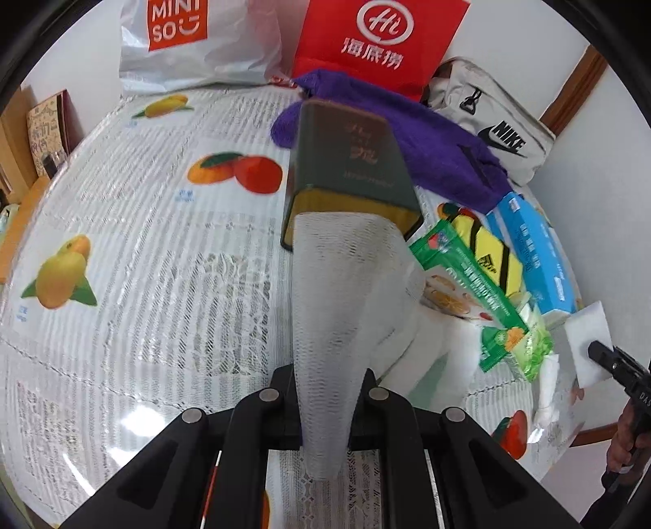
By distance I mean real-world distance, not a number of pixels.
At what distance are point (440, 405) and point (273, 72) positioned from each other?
0.453 metres

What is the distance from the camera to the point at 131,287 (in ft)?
0.417

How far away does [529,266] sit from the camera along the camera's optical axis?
0.197 m

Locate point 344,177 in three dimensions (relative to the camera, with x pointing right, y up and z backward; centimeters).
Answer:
(1.2, 5.7, -12.7)

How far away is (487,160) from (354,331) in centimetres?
44.7

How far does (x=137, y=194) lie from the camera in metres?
0.156

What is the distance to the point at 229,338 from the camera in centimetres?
13.3

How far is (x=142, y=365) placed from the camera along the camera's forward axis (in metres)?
0.110

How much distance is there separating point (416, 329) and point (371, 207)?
72 mm

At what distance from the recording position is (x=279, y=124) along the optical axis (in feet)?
0.665

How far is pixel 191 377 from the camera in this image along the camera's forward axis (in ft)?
0.385

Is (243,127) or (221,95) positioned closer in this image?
(243,127)

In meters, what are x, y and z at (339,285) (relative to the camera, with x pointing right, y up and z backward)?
(0.005, -0.001, -0.071)

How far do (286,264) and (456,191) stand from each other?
220mm

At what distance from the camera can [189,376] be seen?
11.7 centimetres

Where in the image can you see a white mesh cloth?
(346, 293)

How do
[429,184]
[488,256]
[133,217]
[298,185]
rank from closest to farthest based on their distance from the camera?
[298,185]
[133,217]
[488,256]
[429,184]

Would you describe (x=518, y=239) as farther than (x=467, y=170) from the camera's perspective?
No
